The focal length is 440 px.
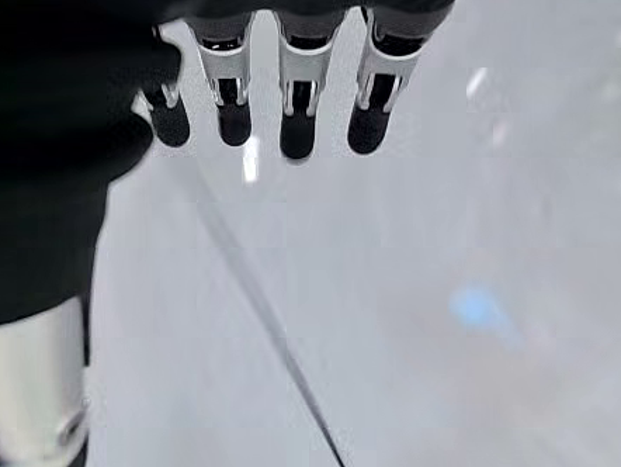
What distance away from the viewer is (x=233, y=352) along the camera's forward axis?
1.917 ft

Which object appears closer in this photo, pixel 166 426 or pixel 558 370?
pixel 558 370

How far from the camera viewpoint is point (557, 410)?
0.415 metres

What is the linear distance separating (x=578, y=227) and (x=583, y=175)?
0.051 meters

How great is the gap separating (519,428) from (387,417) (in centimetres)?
12.4

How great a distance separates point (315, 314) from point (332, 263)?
0.066 metres

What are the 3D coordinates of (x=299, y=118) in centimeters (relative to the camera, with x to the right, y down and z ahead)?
(-0.4, -4.3, 16.8)

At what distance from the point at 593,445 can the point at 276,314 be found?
13.36 inches

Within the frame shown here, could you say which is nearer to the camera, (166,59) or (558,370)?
(166,59)

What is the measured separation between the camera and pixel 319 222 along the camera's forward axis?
0.556 metres

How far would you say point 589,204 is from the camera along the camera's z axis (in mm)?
442

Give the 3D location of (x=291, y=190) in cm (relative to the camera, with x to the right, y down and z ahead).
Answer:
(-2.5, -5.6, 57.2)

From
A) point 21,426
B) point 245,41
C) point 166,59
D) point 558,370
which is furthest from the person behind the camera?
point 558,370

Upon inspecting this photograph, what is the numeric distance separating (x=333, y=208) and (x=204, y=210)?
0.187 m

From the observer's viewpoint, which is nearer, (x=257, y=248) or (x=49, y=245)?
(x=49, y=245)

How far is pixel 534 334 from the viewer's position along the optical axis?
0.437 metres

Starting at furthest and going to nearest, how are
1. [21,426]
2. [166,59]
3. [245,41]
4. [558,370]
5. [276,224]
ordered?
1. [276,224]
2. [558,370]
3. [245,41]
4. [21,426]
5. [166,59]

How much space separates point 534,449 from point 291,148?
0.387 meters

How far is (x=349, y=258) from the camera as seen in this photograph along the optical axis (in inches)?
21.08

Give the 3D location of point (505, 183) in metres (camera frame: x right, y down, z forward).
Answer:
(0.197, -0.051, 0.479)

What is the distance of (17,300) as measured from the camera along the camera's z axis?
6.8 centimetres

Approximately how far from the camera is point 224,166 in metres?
0.592

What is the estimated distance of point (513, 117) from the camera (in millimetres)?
485
